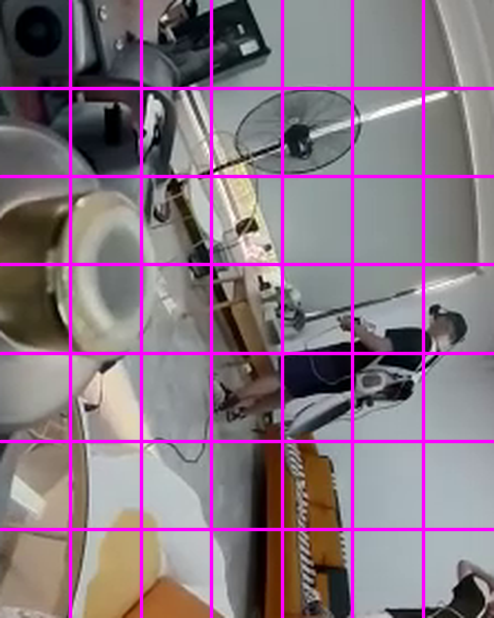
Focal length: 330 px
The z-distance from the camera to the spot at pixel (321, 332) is 3.7 meters.
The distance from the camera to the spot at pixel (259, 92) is 2.5 meters.
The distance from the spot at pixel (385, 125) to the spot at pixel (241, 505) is 3.2 meters.
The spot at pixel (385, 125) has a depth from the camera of 2.6 meters.
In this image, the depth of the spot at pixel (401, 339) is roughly 2.1 meters.
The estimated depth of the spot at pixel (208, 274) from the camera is 3.1 meters.
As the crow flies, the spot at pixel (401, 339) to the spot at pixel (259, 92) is 2.2 meters.
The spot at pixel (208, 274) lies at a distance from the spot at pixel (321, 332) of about 1.4 meters.
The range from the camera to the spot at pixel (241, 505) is 2.4 meters.
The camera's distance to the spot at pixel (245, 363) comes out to 3.2 meters.
